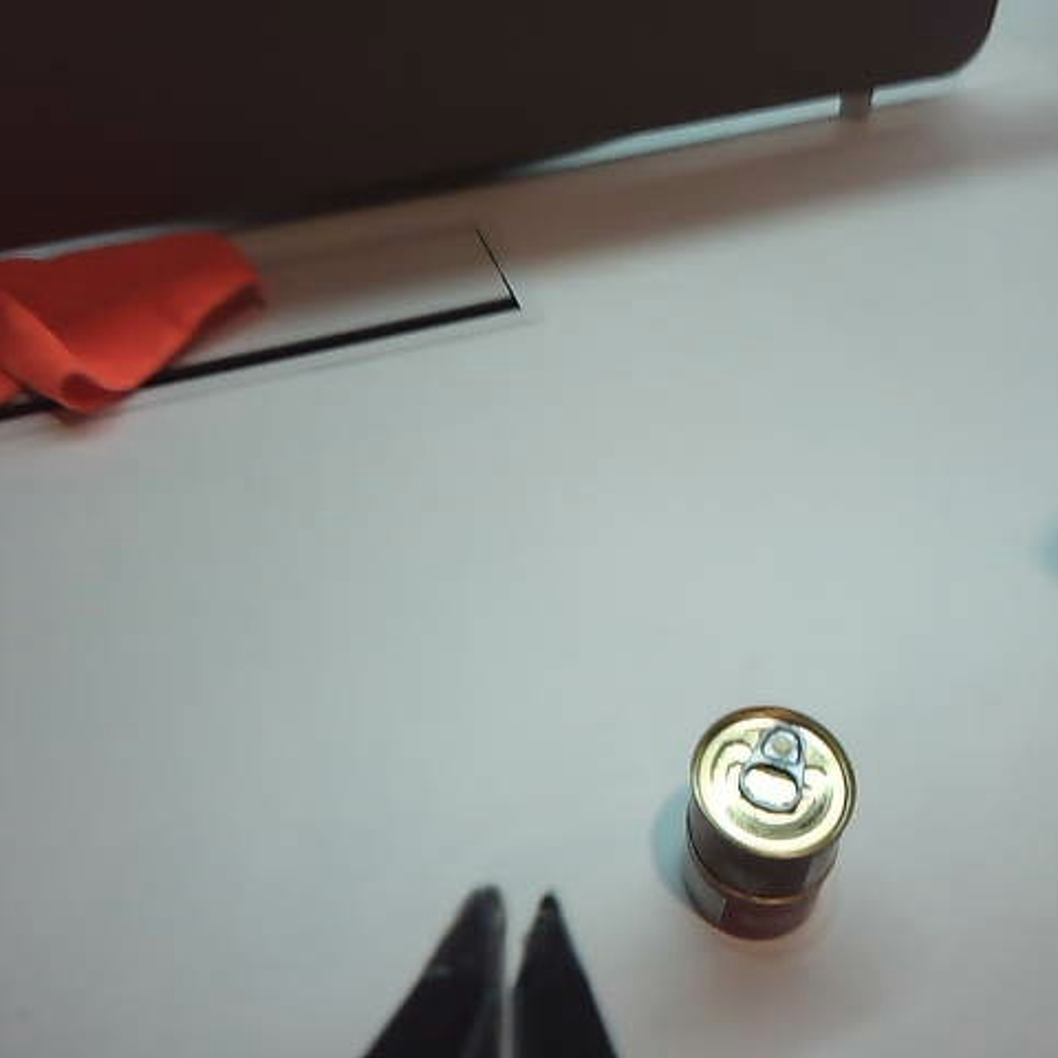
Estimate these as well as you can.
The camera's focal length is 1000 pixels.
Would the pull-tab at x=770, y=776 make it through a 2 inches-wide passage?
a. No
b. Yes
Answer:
b
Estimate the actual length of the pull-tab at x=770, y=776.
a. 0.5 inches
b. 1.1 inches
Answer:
b
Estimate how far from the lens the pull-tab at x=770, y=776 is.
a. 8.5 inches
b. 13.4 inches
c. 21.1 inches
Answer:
b
